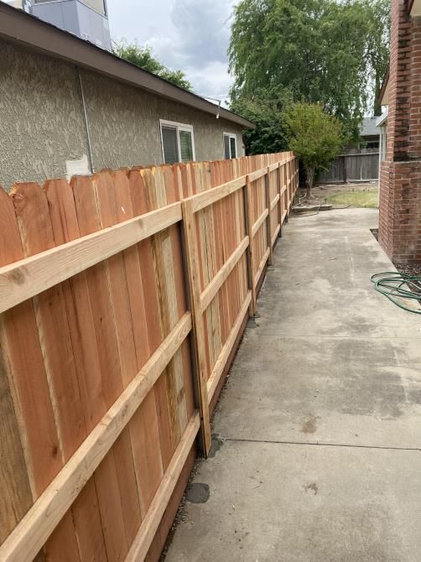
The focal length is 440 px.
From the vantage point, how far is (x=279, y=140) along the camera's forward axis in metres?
21.3

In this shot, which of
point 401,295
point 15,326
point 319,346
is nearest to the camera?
point 15,326

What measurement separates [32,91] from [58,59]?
0.65 m

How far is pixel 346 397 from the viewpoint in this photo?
3.56 m

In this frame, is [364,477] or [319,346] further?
[319,346]

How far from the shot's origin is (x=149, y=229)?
6.75ft

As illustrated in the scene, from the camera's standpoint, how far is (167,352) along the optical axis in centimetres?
231

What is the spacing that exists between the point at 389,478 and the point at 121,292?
2009 mm

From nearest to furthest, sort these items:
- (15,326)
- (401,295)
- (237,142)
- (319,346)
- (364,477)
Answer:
(15,326)
(364,477)
(319,346)
(401,295)
(237,142)

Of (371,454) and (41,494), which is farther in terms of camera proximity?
(371,454)

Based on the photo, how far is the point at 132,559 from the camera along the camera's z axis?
185cm

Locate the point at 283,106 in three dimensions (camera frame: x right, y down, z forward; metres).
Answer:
(3.93, -9.44, 23.97)

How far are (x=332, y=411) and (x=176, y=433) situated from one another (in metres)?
1.42

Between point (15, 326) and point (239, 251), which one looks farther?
point (239, 251)

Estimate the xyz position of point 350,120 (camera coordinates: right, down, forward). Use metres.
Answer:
(8.11, -9.33, 25.67)

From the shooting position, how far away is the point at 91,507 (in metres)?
1.58

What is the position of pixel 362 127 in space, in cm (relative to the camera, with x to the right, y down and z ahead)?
(958, -963, 2781)

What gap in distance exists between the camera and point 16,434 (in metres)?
1.19

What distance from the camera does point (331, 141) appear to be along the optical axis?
58.7 feet

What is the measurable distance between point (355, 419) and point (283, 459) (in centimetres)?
71

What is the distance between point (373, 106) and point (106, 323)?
3051 centimetres

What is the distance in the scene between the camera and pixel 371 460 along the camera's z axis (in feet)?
9.23

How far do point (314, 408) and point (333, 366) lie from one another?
74 centimetres
